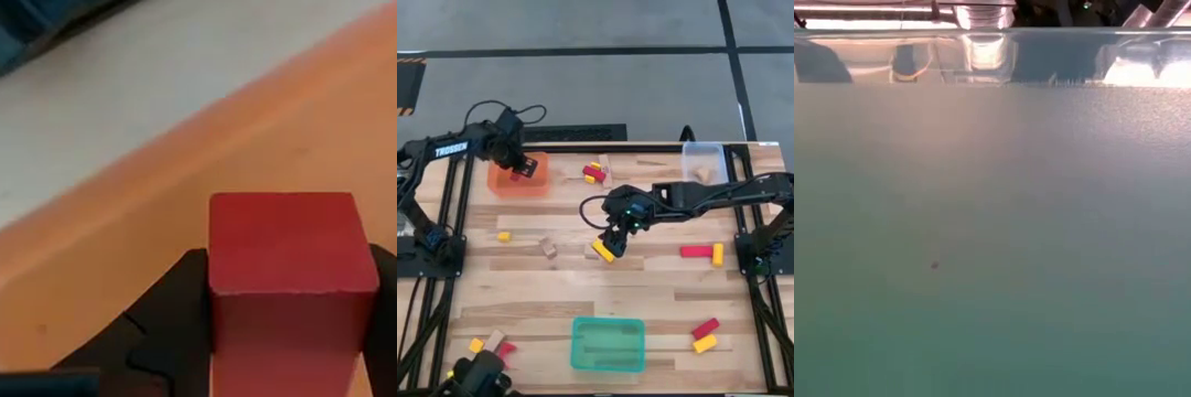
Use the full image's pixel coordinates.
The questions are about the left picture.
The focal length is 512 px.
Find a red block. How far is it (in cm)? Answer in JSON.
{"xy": [290, 243], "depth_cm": 9.2}
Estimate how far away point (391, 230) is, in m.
0.15
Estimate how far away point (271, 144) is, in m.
0.15
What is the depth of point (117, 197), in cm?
14.4
